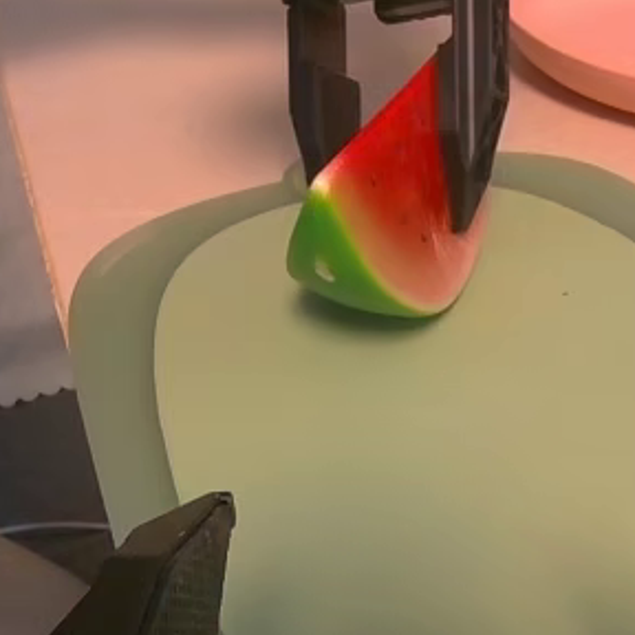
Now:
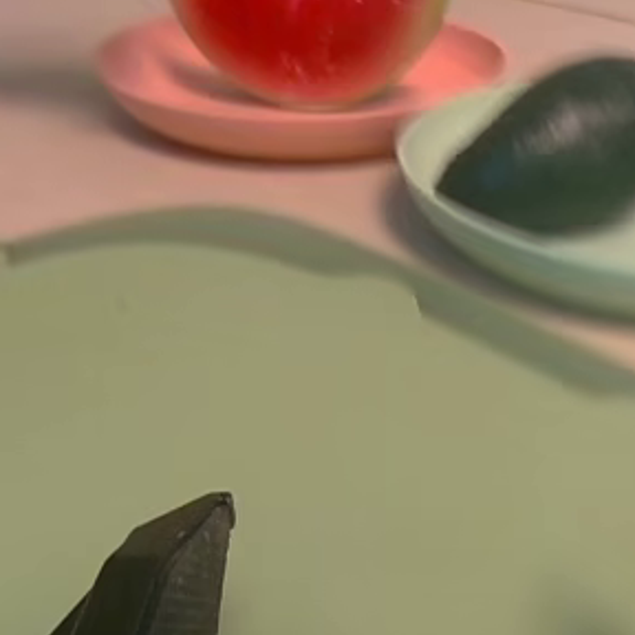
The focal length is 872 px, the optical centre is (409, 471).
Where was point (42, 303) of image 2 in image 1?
hidden
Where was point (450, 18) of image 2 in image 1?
out of view
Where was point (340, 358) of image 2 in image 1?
out of view
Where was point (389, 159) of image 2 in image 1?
out of view
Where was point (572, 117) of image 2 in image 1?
out of view
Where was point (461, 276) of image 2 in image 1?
out of view
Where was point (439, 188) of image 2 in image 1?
out of view
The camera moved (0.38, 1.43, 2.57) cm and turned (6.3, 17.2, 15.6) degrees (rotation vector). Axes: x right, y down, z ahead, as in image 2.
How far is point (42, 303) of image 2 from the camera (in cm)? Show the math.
In image 1: hidden, so can't triangulate
Estimated depth ≈ 23.8 cm
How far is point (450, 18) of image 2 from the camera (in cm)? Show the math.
In image 1: out of view, so can't triangulate
Estimated depth ≈ 47.9 cm
